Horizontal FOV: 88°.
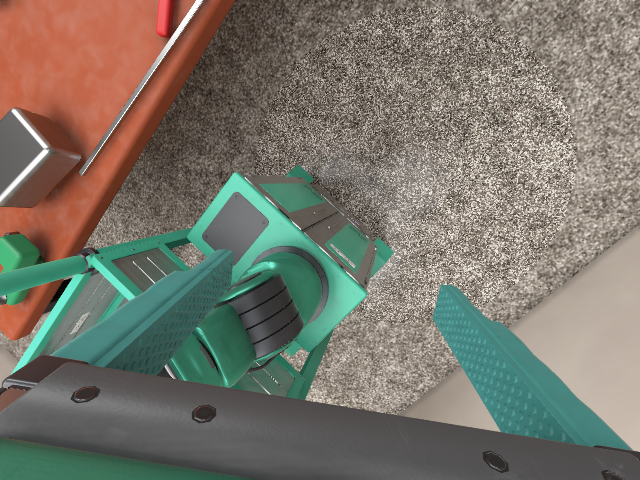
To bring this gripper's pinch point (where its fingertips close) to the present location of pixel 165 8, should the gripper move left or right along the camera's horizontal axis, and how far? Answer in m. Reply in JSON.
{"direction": "left", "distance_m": 0.331}

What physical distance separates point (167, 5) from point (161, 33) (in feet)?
0.181

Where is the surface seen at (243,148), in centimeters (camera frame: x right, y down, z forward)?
(-35.5, -42.4, 152.3)

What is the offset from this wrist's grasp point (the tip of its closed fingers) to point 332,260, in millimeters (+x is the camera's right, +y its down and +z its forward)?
(18, 16, 509)

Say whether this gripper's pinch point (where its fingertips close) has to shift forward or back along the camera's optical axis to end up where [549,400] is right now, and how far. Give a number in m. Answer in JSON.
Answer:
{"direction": "back", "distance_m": 0.101}

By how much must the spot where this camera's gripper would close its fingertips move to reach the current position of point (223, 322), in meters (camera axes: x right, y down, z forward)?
(-0.141, 0.085, 0.243)

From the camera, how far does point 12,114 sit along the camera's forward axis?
0.728 metres

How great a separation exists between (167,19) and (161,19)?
0.012m

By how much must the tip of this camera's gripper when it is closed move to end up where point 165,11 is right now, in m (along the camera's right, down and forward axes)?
(-0.332, -0.506, 0.480)

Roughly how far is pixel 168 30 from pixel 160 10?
3.8 centimetres

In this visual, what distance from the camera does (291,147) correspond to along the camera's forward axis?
4.824 ft

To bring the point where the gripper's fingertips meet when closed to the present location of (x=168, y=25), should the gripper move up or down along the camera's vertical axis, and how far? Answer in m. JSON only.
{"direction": "up", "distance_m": 0.483}

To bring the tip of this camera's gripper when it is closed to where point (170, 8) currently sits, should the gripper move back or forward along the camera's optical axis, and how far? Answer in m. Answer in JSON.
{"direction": "forward", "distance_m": 0.484}

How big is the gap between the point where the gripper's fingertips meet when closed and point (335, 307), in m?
0.535

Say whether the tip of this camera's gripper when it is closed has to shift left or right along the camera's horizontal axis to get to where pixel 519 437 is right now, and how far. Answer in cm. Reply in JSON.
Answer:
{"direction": "right", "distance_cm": 3.5}

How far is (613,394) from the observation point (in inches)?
32.87

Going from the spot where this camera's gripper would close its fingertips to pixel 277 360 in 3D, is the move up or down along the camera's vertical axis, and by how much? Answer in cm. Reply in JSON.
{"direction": "down", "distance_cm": 22.8}

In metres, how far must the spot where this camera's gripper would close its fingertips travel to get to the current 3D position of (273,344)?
0.329

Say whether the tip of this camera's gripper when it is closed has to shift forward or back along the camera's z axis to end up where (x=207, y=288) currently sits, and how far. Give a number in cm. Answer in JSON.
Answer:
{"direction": "back", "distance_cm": 4.2}

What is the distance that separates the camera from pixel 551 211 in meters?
1.281
